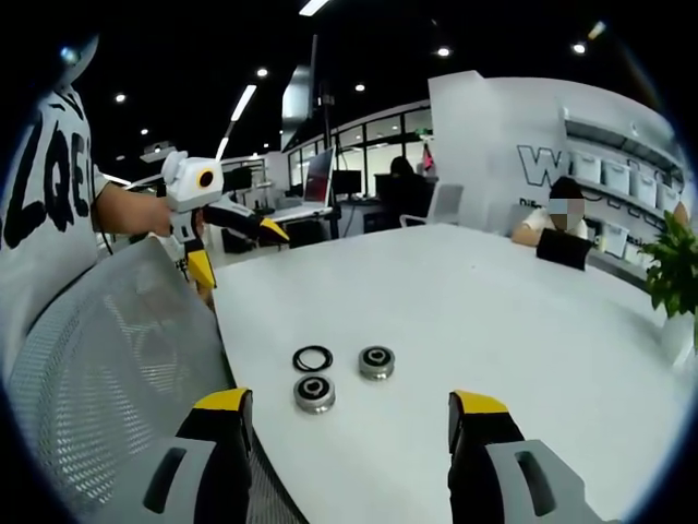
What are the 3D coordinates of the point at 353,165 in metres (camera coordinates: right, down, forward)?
(0.048, -2.198, 4.102)

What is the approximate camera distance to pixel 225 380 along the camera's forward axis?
24.5 centimetres

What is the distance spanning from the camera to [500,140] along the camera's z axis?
5.652 ft

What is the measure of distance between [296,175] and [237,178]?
184.8cm

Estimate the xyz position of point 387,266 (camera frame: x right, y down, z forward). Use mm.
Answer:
(92, -30, 580)

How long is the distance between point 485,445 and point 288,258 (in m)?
0.66

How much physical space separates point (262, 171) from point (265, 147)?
73.6 centimetres

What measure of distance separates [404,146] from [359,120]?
37.86 inches

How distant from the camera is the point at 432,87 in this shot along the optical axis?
1.97 meters

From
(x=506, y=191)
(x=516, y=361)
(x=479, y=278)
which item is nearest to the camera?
(x=516, y=361)

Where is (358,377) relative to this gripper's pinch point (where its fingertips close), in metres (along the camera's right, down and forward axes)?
(0.004, 0.050, 0.122)

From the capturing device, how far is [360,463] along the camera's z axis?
5.82 inches

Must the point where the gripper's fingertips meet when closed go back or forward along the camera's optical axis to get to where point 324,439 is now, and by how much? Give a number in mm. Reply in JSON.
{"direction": "forward", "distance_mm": 46}

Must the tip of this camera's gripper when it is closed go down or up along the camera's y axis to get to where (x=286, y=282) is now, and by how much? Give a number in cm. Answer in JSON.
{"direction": "up", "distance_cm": 5.4}

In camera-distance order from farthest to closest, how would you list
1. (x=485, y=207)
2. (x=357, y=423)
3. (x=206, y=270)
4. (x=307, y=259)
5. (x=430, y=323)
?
(x=485, y=207)
(x=307, y=259)
(x=430, y=323)
(x=206, y=270)
(x=357, y=423)

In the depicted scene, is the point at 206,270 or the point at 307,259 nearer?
the point at 206,270

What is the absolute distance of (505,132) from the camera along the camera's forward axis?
1.64 meters

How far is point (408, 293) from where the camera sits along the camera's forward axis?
44.2cm

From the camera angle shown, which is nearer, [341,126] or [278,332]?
[278,332]

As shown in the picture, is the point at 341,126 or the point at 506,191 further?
the point at 341,126

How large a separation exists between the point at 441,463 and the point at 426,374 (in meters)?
0.11

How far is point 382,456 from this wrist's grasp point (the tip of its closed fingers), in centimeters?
9.6

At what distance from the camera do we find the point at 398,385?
23.1 centimetres

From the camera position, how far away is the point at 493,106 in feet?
5.20

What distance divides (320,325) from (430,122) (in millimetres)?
3575

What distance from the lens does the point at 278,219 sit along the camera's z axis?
0.75 metres

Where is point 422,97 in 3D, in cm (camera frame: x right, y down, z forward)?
(99.5, -253.1, 238.1)
